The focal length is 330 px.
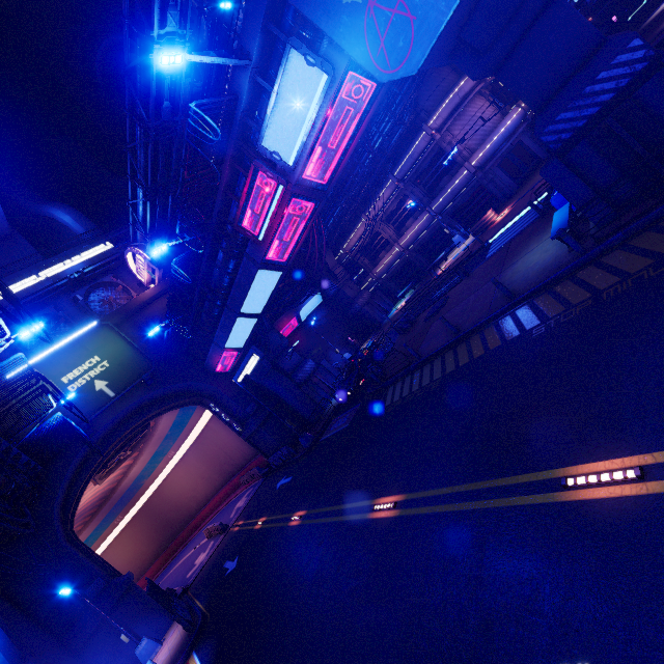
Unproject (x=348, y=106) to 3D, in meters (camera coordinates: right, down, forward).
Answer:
(0.54, -7.52, 11.07)

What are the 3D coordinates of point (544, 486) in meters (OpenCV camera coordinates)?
(3.90, 2.84, 6.11)

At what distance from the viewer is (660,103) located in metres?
8.82

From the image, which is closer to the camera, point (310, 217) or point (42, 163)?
point (310, 217)

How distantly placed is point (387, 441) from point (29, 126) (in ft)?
228

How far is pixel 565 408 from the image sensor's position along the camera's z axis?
6992mm

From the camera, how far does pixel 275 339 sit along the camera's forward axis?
98.5ft

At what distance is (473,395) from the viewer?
1042 cm

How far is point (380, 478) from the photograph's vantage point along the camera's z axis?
1163 cm

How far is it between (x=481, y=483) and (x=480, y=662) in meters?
3.16

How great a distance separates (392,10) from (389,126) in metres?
14.7

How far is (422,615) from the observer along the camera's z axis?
20.6 feet

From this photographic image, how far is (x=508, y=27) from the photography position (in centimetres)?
967

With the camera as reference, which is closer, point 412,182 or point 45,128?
point 412,182

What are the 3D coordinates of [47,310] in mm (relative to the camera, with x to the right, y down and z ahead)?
(-23389, -1747, 27266)

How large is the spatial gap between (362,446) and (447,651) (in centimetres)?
992

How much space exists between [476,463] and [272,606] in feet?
29.9

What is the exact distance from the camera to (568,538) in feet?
16.8

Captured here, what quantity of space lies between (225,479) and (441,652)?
39.8 m

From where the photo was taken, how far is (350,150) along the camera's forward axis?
1248 centimetres

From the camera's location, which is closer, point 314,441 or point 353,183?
point 314,441

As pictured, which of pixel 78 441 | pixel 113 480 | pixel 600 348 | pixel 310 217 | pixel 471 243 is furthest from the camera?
pixel 113 480

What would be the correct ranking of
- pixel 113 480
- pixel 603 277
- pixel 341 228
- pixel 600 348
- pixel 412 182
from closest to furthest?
1. pixel 600 348
2. pixel 603 277
3. pixel 412 182
4. pixel 341 228
5. pixel 113 480
